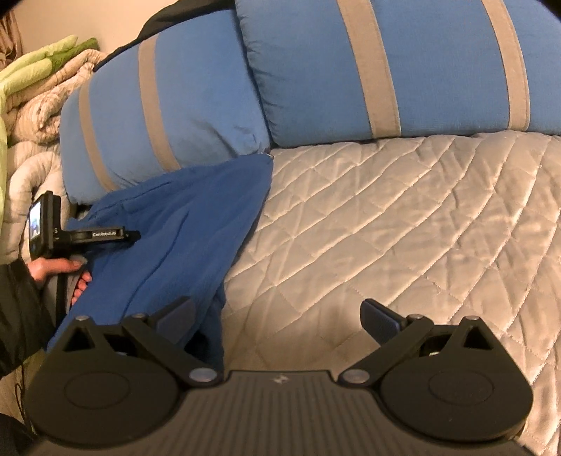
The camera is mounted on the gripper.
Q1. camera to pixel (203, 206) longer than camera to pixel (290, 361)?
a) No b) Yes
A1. b) Yes

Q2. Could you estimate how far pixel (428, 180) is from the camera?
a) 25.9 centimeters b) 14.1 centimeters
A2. a) 25.9 centimeters

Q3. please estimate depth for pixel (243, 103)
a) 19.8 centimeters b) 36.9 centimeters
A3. b) 36.9 centimeters

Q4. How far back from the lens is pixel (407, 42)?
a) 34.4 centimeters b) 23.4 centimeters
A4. b) 23.4 centimeters

